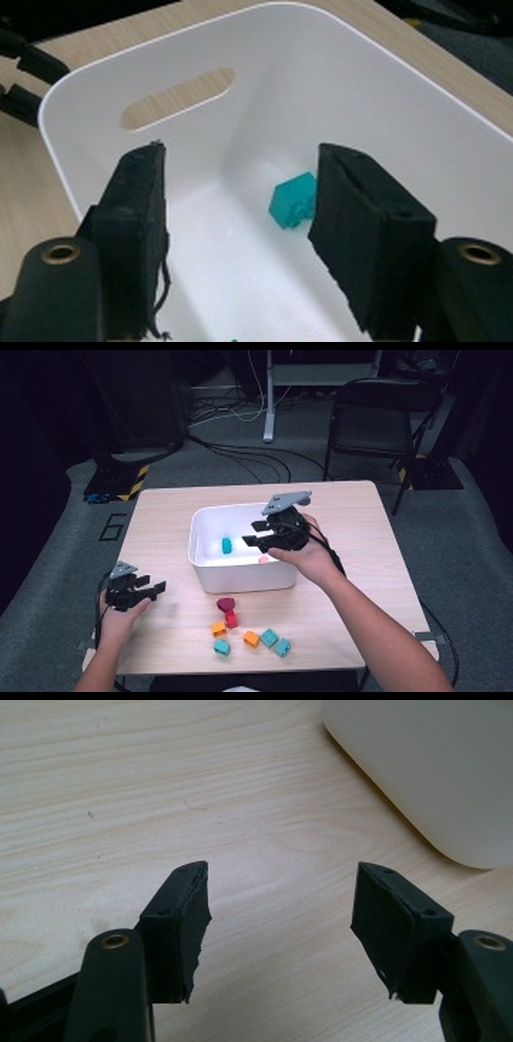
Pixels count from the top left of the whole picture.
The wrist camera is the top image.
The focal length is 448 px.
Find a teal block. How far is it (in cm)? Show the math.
Position in the image: (292, 199)
Edges: (293, 177), (293, 228)
Apparent size = 228 - 177 = 51 px
Real size ≈ 3.9 cm
Depth = focal length · real size / apparent size = 448 · 3.9 / 51 = 34.3 cm
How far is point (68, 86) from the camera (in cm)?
22.9
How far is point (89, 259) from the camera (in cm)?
6.6
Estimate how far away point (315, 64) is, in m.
0.29
